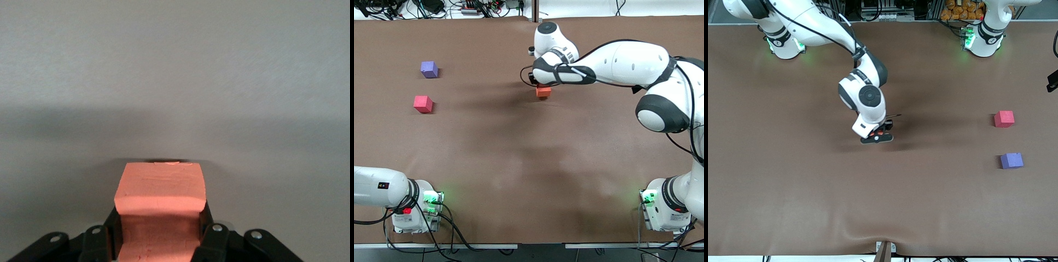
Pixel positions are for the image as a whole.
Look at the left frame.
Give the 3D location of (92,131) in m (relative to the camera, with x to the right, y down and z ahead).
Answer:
(-0.076, -0.001, 0.193)

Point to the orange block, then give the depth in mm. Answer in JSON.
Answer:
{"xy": [162, 204], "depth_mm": 135}

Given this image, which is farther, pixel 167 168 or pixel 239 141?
pixel 239 141

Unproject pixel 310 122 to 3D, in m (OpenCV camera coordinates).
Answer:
(0.121, -0.008, 0.190)

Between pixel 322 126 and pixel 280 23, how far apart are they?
0.099 m

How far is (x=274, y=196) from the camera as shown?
0.664 ft

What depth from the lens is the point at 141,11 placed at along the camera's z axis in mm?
176

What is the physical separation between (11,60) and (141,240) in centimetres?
18.7

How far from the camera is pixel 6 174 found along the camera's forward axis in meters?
0.202

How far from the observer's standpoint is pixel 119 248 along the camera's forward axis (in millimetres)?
131

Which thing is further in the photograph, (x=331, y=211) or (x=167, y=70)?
(x=331, y=211)

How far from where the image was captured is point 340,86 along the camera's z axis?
18.3cm

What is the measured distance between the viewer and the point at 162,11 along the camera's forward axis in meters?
0.176

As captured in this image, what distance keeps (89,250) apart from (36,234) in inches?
6.56

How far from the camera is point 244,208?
204mm

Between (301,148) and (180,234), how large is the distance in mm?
136

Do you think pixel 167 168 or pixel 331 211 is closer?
pixel 167 168

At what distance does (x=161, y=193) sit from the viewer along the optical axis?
0.138 meters
